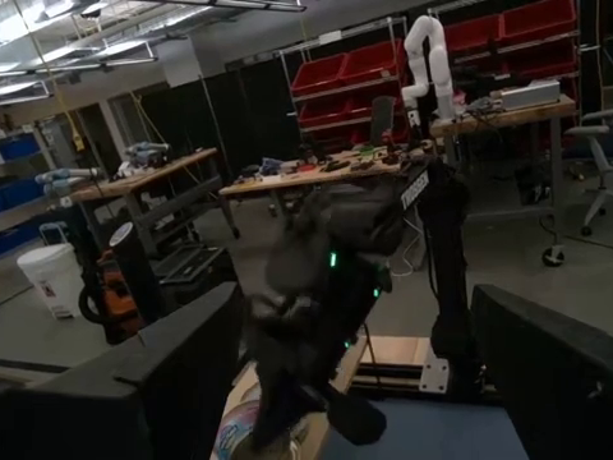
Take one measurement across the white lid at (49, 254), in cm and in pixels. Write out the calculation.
True span ≈ 43.5 cm
Endpoints: (17, 262), (73, 249)
Span in pixels = √((73 − 17)² + (262 − 249)²) = 57 px
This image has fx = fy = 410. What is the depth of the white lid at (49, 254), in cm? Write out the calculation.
Depth = focal length × true span / span in pixels = 410 × 43.5 / 57 = 312.9 cm
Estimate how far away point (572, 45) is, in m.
3.562
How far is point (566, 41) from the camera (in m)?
3.587
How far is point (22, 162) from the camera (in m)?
5.187
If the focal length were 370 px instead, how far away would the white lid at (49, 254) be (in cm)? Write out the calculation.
Depth = focal length × true span / span in pixels = 370 × 43.5 / 57 = 282.4 cm
